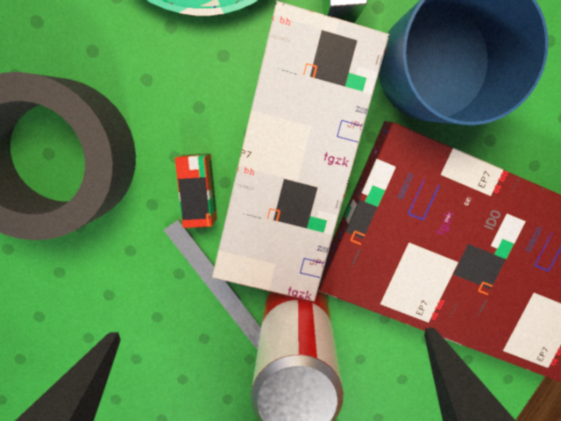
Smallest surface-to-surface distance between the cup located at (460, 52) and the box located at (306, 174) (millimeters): 4
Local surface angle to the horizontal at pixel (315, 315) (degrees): 90
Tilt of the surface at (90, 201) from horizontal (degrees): 0
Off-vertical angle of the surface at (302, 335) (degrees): 0
